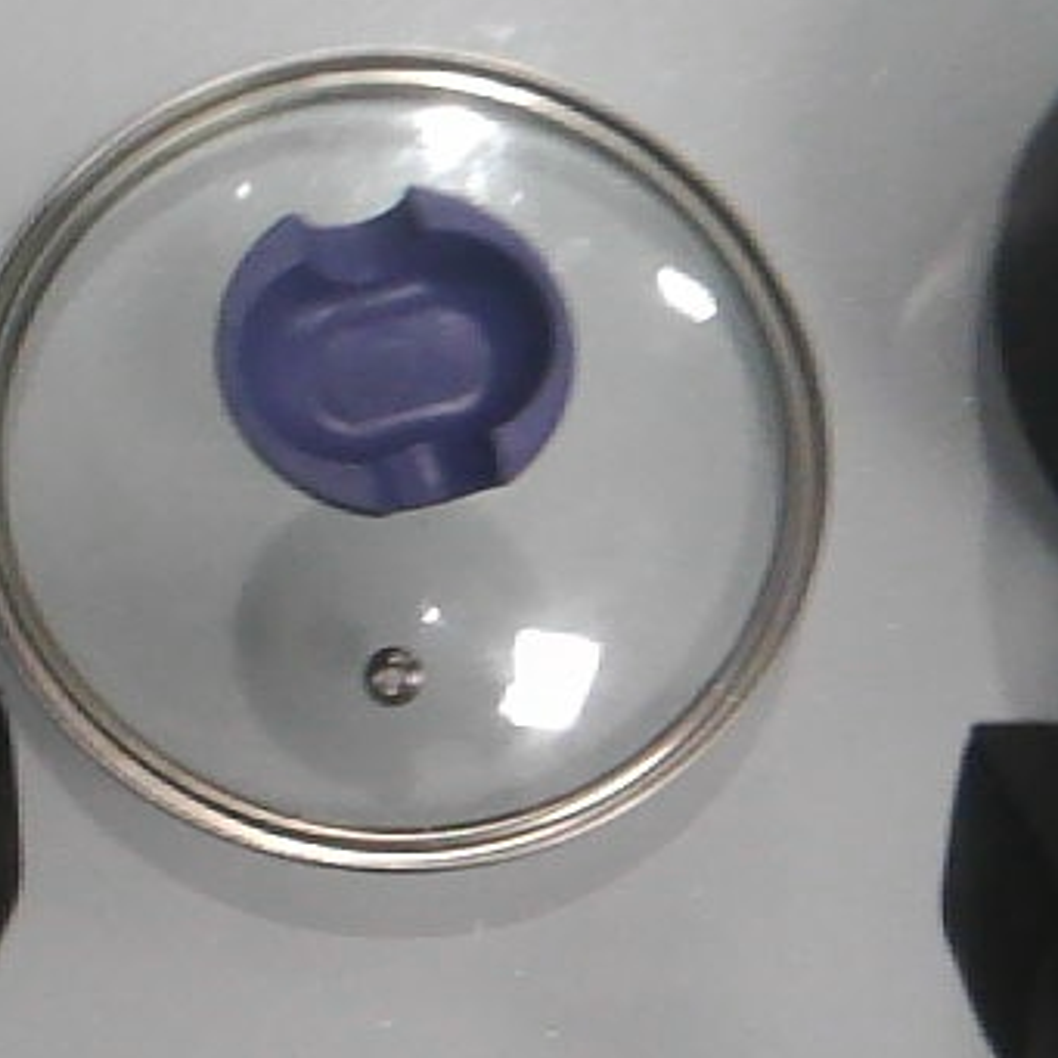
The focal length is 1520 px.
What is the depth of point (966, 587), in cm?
30.4
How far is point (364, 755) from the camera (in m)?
0.29
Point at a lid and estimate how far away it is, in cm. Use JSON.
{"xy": [389, 411], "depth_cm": 25.8}
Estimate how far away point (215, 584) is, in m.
0.30
